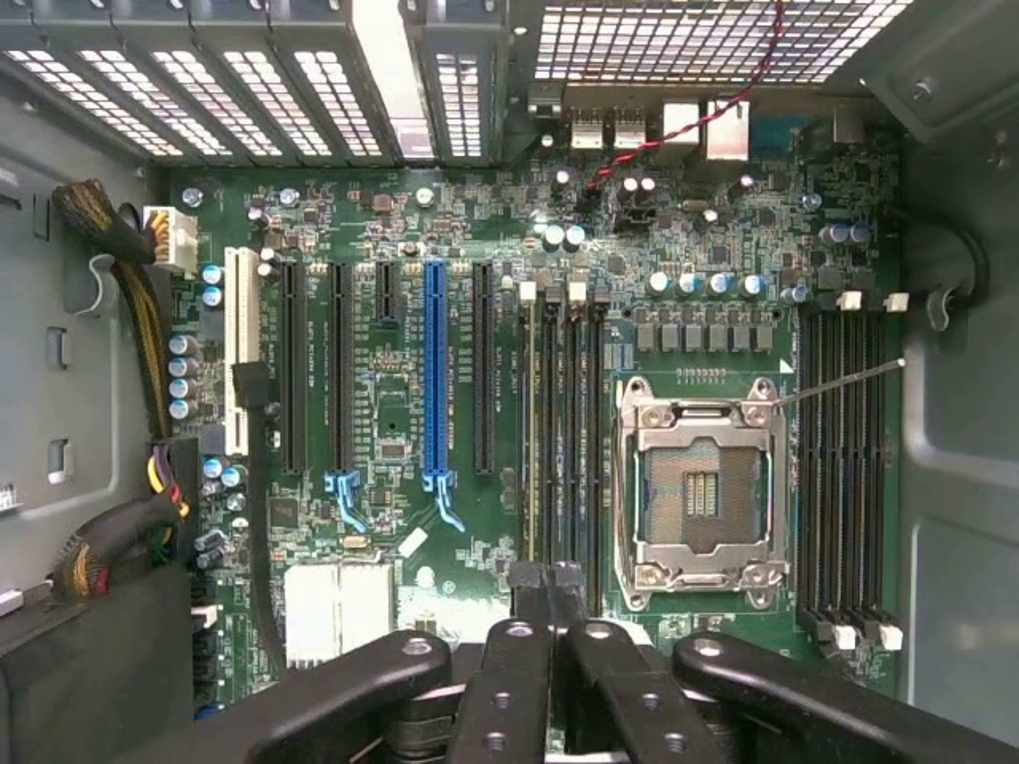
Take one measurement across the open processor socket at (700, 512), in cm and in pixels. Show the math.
Real size: about 8.4 cm
Endpoints: (700, 398), (700, 591)
Apparent size = 591 - 398 = 193 px
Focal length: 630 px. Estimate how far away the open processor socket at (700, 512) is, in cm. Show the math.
Distance = focal length * real size / apparent size = 630 * 8.4 / 193 = 27.4 cm
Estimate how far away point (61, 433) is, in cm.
21.3
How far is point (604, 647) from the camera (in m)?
0.105
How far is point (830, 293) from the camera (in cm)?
25.7
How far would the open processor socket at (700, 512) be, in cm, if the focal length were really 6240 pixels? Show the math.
Distance = focal length * real size / apparent size = 6240 * 8.4 / 193 = 271.6 cm
